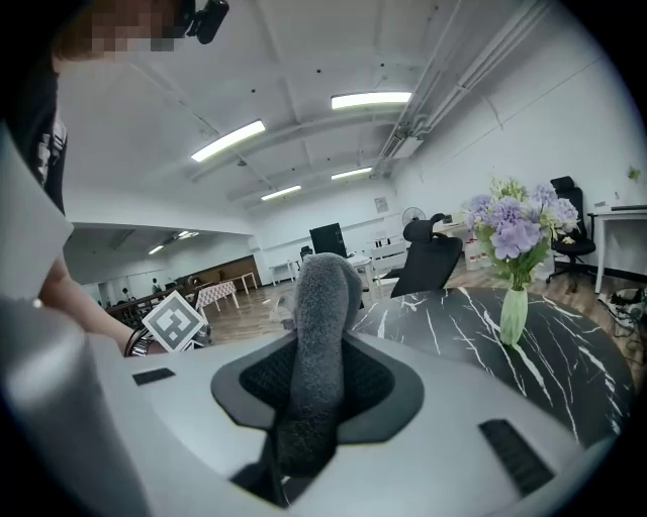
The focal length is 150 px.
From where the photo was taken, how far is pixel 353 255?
2.064 m

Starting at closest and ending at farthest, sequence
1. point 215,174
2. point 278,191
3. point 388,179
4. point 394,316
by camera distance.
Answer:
point 394,316, point 215,174, point 278,191, point 388,179

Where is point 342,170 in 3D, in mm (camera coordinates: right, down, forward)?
(591, -2762, 4503)

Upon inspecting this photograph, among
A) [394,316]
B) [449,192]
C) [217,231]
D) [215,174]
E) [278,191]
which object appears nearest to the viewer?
[394,316]

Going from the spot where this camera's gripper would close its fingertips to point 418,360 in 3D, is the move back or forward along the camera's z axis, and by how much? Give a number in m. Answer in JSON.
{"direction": "back", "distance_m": 0.051}

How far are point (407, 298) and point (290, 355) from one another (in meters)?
0.607

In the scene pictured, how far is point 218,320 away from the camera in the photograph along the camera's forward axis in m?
2.933

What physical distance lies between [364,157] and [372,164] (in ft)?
1.222

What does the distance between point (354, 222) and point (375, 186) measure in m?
1.644

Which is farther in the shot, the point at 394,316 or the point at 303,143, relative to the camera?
the point at 303,143

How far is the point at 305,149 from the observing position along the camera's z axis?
3383 mm

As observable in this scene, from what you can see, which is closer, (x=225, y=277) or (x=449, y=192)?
(x=449, y=192)

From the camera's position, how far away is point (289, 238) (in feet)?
18.185

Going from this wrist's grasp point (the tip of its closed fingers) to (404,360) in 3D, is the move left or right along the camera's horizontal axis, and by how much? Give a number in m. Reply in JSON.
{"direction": "right", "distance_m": 0.044}

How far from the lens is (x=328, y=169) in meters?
4.412

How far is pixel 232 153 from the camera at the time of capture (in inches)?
103.50

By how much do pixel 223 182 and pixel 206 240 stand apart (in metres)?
2.861

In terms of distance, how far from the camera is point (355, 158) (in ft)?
13.710

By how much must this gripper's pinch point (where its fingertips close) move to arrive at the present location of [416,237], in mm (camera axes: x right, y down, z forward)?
(563, -162, 728)

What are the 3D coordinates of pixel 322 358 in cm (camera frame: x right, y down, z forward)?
(-0.1, 6.3, 8.3)

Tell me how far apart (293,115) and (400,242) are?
3087 mm

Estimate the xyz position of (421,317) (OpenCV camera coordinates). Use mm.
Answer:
(302, 193, 407)

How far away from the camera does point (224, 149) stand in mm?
2436

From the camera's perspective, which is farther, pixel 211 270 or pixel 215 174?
pixel 211 270

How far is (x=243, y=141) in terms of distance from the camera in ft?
8.152

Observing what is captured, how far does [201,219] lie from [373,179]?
571.8cm

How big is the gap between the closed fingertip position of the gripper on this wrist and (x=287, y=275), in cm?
580.3
